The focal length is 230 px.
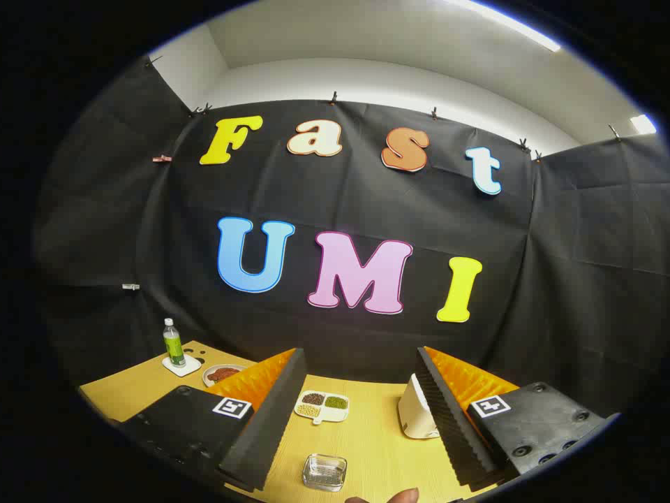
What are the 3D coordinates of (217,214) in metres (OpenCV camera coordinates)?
(-0.470, -0.168, 0.815)

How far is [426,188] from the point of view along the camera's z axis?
725 mm

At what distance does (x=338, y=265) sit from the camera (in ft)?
2.484

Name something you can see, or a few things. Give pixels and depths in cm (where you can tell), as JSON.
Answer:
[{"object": "person", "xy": [401, 496]}, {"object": "small clear glass dish", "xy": [324, 471]}, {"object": "wooden table", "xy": [373, 440]}, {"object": "white divided dish", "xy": [322, 406], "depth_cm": 50.8}, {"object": "green bottle", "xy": [174, 343]}]

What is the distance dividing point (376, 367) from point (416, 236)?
0.566 meters

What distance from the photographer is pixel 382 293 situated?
74.0 centimetres

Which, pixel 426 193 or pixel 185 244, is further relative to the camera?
pixel 185 244

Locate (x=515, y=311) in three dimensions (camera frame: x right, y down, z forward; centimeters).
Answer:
(69.9, 26.6, 66.2)

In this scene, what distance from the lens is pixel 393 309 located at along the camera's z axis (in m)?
0.735

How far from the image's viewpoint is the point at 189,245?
832 mm

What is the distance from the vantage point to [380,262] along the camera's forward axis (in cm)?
74.0

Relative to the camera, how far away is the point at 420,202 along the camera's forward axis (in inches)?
28.60

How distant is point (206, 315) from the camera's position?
0.823 m

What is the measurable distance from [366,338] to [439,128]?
0.967 m

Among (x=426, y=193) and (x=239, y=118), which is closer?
(x=426, y=193)

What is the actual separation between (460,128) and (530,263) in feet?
2.292

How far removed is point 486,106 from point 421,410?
1.404 m

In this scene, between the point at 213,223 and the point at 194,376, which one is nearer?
the point at 194,376
